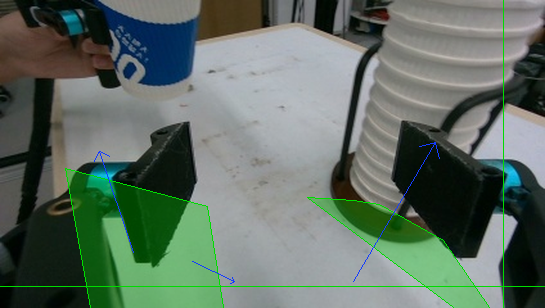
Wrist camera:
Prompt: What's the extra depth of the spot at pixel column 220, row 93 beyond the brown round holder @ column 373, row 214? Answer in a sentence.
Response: The difference in camera distance, the spot at pixel column 220, row 93 minus the brown round holder @ column 373, row 214, is 187 millimeters.

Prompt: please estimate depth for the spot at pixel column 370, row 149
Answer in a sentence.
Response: The z-distance from the camera to the spot at pixel column 370, row 149 is 213 millimeters.

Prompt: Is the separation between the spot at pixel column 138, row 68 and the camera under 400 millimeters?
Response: Yes.

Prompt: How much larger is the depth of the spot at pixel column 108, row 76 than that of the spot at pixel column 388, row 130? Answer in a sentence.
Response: The spot at pixel column 108, row 76 is farther from the camera than the spot at pixel column 388, row 130 by 100 millimeters.

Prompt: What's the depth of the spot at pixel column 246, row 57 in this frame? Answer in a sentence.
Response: The spot at pixel column 246, row 57 lies at roughly 525 millimeters from the camera.

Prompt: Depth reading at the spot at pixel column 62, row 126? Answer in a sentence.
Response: The spot at pixel column 62, row 126 appears at a camera distance of 350 millimeters.

